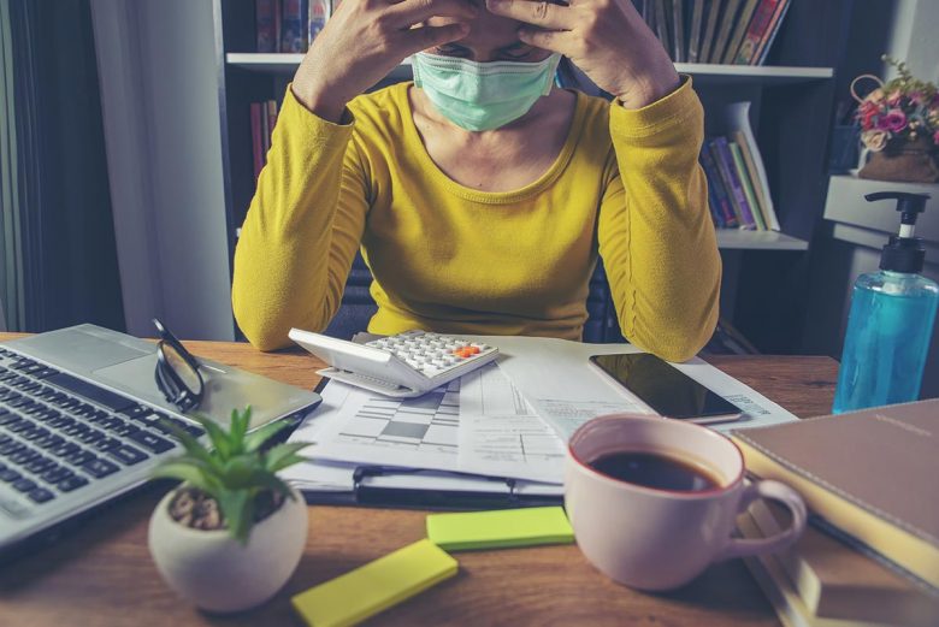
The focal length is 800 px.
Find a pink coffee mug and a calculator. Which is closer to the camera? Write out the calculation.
Pink coffee mug: at (663, 515), depth ≈ 39.7 cm
Calculator: at (397, 360), depth ≈ 61.2 cm
Depths: 39.7 < 61.2
Answer: pink coffee mug
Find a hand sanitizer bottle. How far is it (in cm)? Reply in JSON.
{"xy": [889, 319], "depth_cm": 59.6}
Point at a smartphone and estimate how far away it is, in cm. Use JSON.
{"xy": [666, 388], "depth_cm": 65.0}
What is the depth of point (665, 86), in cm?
76.0
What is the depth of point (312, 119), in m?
0.782
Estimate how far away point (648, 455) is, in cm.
46.5
